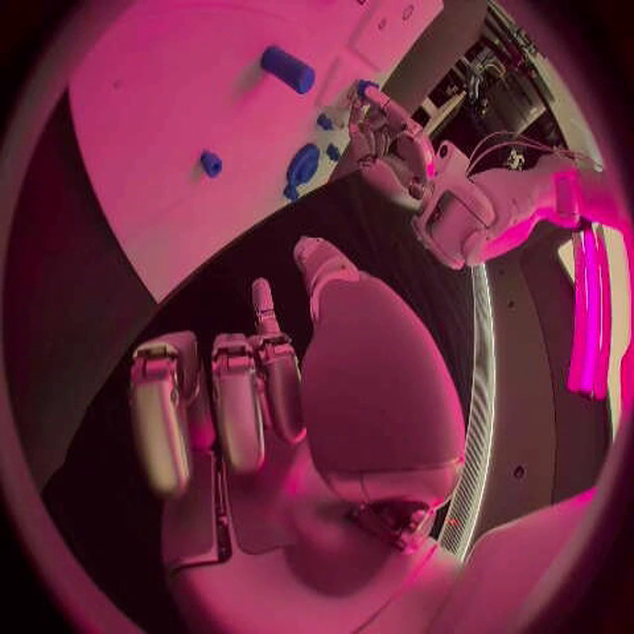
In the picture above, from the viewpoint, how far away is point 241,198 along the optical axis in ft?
0.63

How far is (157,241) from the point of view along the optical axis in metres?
0.12

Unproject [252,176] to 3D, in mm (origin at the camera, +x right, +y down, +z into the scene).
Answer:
(-69, -132, 179)

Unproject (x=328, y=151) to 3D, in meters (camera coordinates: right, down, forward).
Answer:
(0.029, -0.235, 0.265)

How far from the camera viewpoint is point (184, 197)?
0.379 feet

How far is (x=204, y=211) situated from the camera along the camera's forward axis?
0.15 m

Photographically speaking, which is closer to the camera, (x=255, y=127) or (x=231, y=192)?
(x=255, y=127)

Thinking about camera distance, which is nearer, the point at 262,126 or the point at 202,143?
the point at 202,143

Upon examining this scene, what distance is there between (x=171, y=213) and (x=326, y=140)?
0.25m

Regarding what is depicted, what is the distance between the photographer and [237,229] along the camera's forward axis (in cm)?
24.0

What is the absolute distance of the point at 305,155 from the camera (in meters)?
0.21

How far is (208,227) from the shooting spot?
0.18m

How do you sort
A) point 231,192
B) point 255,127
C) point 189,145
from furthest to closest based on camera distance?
point 231,192, point 255,127, point 189,145

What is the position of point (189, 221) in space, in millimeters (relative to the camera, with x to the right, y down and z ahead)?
(-121, -75, 143)

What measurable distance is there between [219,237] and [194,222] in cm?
6.4

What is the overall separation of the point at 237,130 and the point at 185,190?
0.06 meters

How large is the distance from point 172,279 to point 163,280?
1.5cm

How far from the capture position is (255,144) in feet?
0.46

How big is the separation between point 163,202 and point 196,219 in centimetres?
5.3

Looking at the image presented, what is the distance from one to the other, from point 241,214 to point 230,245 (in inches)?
2.17

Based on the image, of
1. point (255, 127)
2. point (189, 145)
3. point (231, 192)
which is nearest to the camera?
point (189, 145)

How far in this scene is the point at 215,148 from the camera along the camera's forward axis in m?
0.11
